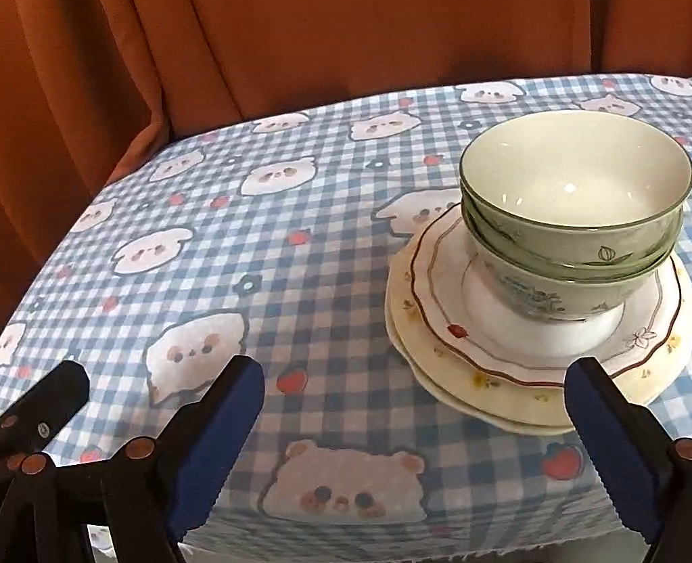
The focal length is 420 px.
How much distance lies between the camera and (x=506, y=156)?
0.220m

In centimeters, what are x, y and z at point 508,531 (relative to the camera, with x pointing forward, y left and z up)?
(22.3, -9.8, -16.7)

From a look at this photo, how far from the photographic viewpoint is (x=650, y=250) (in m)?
0.149

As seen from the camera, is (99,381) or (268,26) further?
(268,26)

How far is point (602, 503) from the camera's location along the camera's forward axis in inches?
7.83

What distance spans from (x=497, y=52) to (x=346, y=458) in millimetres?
607

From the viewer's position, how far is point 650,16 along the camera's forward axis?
44.3 cm

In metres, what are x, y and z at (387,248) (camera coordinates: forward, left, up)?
(0.363, -0.036, 0.029)

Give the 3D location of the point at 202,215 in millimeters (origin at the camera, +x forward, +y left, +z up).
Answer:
(479, 175, 76)

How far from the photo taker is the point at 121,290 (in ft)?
1.352

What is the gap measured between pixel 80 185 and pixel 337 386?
0.705 m

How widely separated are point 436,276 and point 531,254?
0.095 m

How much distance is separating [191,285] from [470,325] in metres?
0.273

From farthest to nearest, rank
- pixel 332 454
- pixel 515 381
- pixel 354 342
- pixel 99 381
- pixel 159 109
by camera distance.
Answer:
pixel 159 109
pixel 99 381
pixel 354 342
pixel 332 454
pixel 515 381

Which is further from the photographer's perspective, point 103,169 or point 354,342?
point 103,169

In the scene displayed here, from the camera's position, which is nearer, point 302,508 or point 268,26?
point 302,508

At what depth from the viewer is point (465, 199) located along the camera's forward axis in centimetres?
19.8

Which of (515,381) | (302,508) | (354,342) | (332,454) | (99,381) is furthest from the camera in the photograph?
(99,381)

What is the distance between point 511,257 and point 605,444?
0.116 meters

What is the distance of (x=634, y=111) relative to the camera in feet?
1.491

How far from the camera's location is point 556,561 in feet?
2.224

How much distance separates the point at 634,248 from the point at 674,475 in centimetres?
12.1

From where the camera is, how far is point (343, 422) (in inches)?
10.08
